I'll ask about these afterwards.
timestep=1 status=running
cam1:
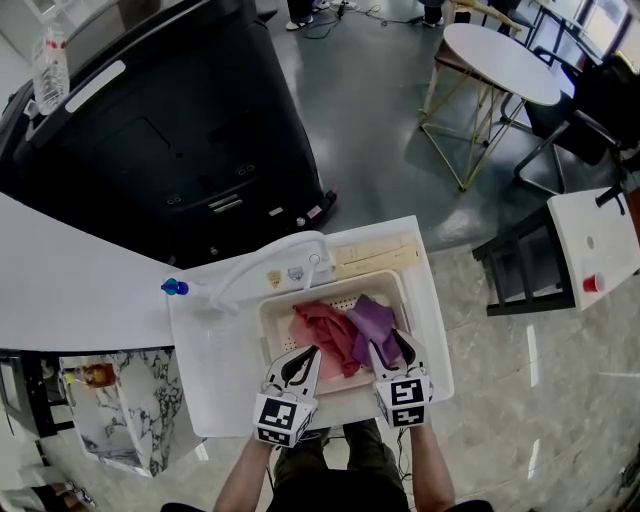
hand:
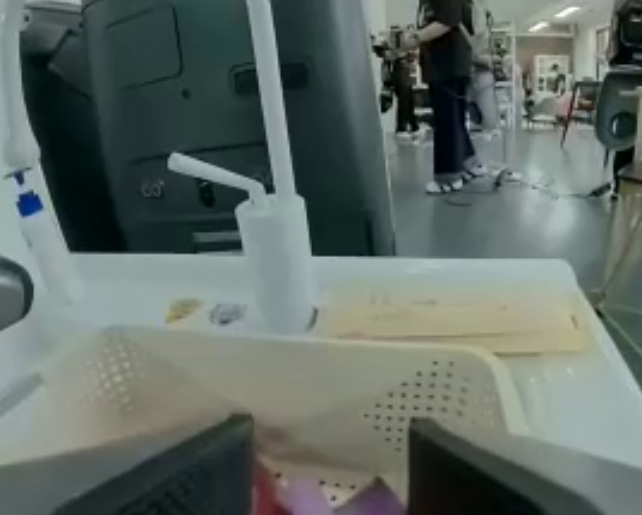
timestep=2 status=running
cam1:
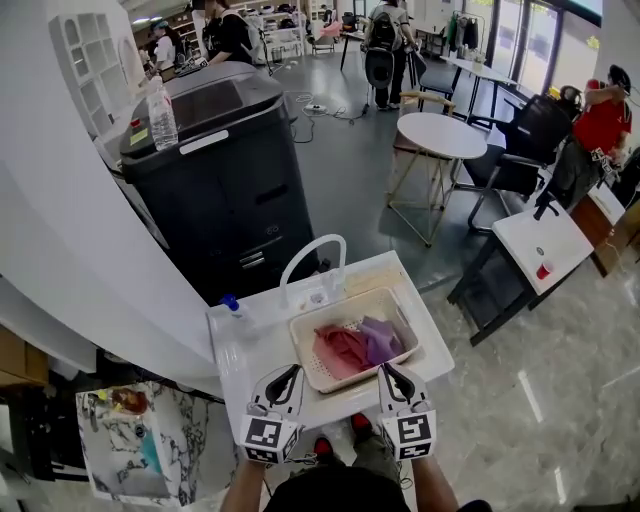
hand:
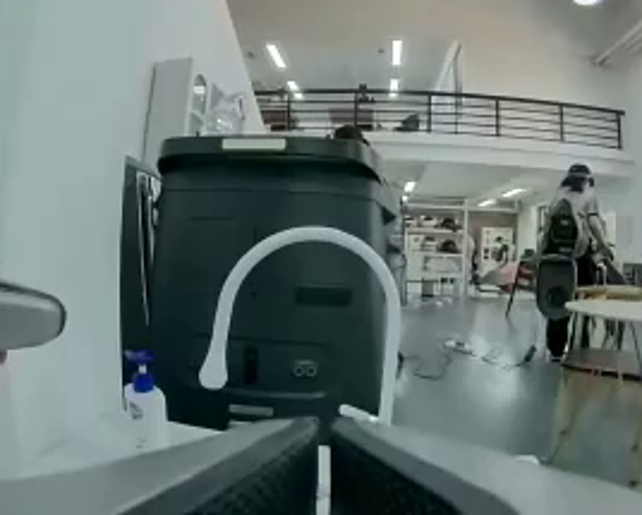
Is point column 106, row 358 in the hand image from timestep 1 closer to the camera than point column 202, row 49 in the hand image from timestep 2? Yes
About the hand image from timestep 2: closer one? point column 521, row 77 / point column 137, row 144 Point column 137, row 144
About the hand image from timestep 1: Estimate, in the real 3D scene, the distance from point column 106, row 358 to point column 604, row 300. Approx. 52.0 inches
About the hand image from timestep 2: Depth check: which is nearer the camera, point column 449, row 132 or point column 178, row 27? Point column 178, row 27
